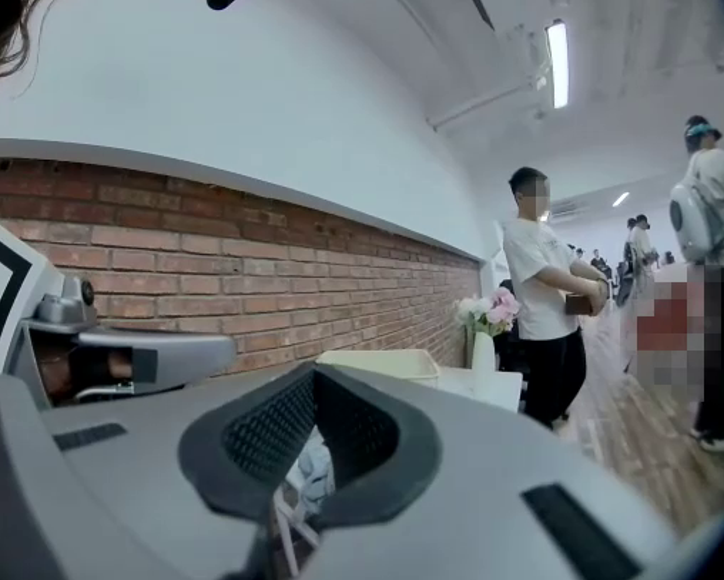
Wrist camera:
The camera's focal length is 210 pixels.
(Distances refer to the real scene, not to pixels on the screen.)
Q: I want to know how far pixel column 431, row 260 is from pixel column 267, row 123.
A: About 1445 mm
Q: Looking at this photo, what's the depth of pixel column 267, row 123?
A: About 497 mm
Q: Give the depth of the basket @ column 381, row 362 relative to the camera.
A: About 767 mm
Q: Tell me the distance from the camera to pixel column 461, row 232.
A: About 1948 mm
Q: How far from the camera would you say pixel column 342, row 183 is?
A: About 742 mm
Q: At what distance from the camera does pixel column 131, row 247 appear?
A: About 332 mm
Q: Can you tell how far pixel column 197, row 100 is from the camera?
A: About 327 mm
